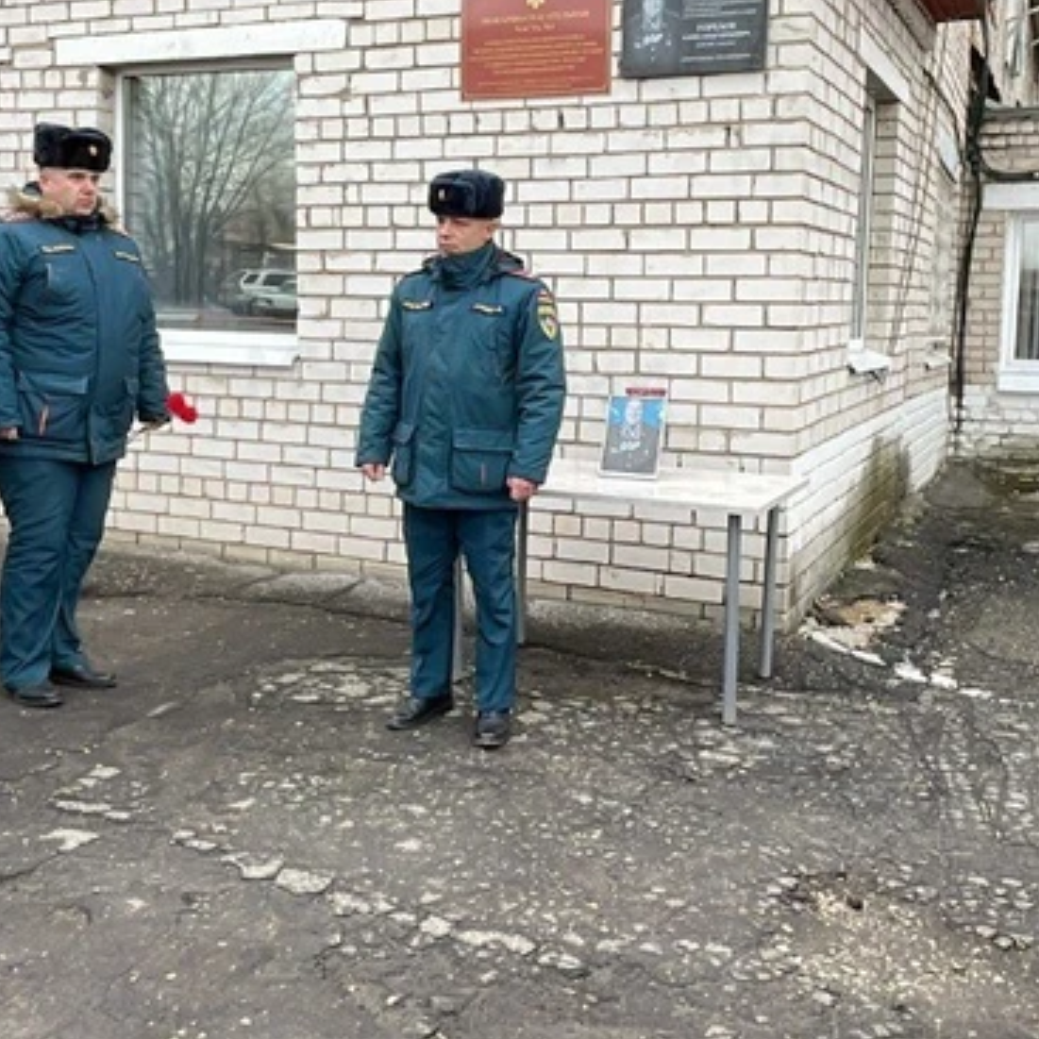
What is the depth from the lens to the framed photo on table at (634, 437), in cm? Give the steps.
Edge pixels: (640, 383), (629, 477)
True span across the line of sight ≈ 35.2 cm
Apparent span = √((640 - 629)² + (477 - 383)²) = 95 px
Focal length ≈ 1280 px
Depth = focal length · true span / apparent span = 1280 · 35.2 / 95 = 474.3 cm
